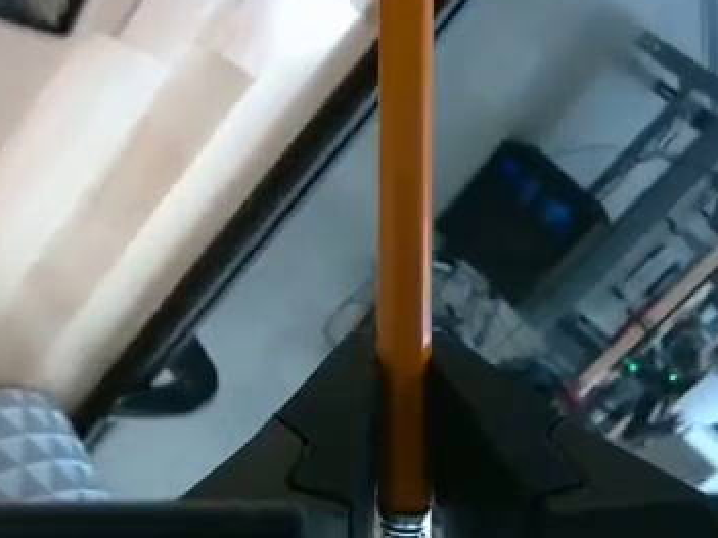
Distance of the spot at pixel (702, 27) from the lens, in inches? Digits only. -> 116.3
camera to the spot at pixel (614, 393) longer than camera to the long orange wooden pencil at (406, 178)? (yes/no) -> yes
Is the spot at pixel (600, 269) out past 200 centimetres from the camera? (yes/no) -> yes
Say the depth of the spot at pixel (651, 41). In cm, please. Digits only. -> 281.5
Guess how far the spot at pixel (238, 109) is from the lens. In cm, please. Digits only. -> 31.8
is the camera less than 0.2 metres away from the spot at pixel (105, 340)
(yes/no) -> no
